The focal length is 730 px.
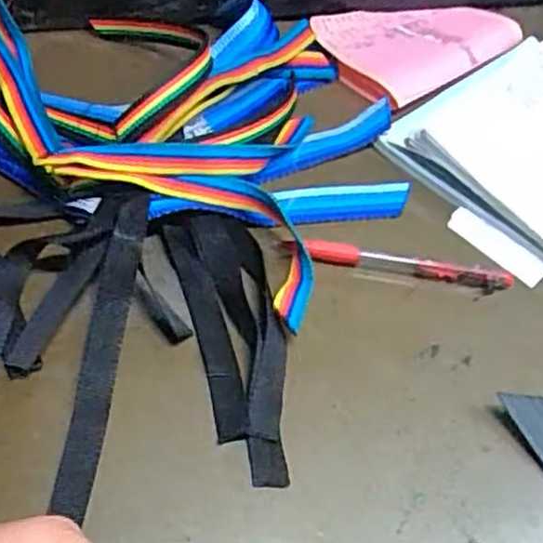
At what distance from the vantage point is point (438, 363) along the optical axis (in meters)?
0.395

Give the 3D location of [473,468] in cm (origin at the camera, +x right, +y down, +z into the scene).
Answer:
(9.5, 9.4, 35.8)

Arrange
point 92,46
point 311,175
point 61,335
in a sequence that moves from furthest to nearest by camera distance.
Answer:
1. point 92,46
2. point 311,175
3. point 61,335

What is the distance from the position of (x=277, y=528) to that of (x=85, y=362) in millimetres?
119

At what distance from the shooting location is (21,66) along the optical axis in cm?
47.4

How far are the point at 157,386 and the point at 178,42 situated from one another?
269mm

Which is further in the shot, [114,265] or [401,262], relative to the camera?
[401,262]

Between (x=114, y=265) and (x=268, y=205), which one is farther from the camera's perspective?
(x=268, y=205)

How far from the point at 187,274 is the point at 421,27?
315 millimetres

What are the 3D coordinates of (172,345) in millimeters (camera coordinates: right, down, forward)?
(-51, 38, 368)

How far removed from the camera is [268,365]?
366 mm

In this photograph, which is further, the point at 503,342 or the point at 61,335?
the point at 503,342

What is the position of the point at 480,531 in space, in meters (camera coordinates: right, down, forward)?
(0.093, 0.117, 0.338)

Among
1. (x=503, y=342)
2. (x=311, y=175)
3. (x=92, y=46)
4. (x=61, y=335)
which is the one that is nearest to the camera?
(x=61, y=335)

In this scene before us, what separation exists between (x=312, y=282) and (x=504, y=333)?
0.111 m

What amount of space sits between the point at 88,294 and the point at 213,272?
0.068 metres

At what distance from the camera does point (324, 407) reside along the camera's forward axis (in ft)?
1.180

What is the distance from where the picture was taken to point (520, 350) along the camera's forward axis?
1.341 ft

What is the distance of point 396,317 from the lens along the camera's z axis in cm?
40.8

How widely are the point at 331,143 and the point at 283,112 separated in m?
0.039

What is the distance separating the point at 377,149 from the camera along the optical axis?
486 mm

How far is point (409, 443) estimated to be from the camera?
359 millimetres

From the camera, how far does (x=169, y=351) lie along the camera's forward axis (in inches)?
14.33
